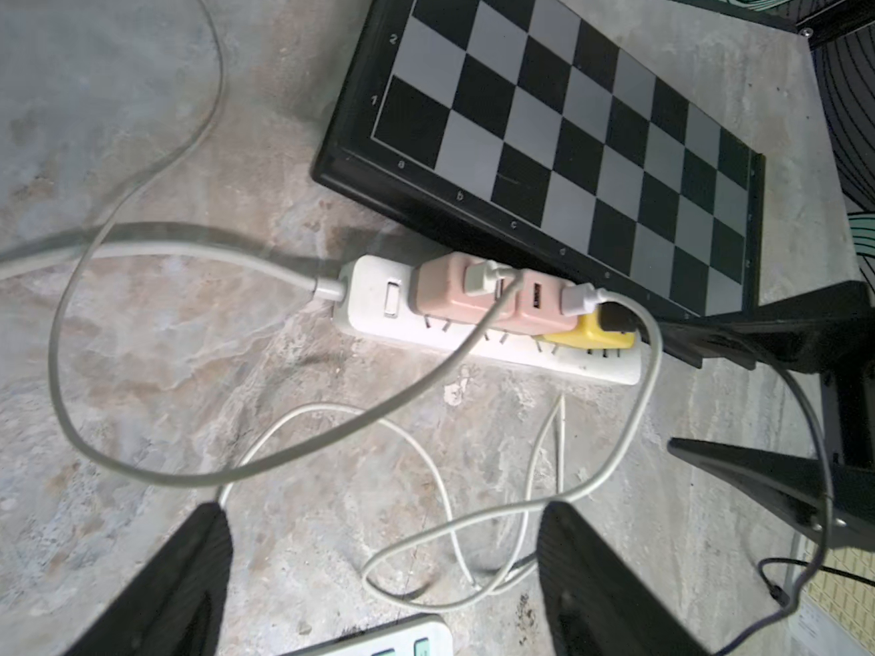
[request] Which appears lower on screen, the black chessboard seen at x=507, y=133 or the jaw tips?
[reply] The jaw tips.
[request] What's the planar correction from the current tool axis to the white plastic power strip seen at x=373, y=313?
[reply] Left: 0.4 cm, then down: 4.2 cm.
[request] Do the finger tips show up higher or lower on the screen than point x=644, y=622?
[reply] Higher.
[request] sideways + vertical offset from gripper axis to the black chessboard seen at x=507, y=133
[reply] Right: 8.0 cm, then up: 3.2 cm.
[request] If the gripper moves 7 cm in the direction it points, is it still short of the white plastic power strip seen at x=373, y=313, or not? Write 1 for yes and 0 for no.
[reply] 1
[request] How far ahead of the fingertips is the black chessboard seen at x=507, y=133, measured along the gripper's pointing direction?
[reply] 22.7 cm.
